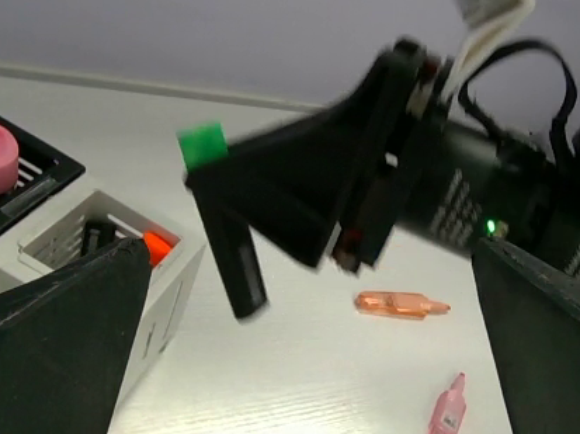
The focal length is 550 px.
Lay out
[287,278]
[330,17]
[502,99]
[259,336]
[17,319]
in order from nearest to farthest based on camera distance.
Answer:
[17,319] < [259,336] < [287,278] < [330,17] < [502,99]

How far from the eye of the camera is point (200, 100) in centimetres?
74.4

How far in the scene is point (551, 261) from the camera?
21.2 centimetres

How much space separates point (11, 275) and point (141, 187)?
26.9cm

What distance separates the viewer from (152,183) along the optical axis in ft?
2.008

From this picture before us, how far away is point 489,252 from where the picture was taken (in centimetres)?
13.8

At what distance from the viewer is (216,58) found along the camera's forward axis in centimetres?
75.9

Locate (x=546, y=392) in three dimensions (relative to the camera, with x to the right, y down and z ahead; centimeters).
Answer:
(4.8, 3.3, 10.1)

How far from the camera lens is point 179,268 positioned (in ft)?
1.274

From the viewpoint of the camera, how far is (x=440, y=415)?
20.47 inches

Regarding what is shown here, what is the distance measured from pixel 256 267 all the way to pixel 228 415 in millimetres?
229

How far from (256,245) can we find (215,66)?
30.1 cm

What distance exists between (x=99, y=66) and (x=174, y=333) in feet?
1.335

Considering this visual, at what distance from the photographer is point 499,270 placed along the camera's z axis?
0.129 meters

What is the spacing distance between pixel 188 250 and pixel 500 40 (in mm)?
268

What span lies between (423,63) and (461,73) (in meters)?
0.016

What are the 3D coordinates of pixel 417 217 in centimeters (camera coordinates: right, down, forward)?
(5.3, 0.0, 22.5)

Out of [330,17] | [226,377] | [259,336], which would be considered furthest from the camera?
[330,17]

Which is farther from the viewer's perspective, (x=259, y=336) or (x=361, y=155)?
(x=259, y=336)

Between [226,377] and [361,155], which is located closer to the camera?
[361,155]

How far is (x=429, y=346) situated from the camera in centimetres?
58.1

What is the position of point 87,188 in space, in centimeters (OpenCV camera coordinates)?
(-14.5, -2.1, 40.6)

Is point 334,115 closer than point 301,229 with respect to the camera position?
Yes
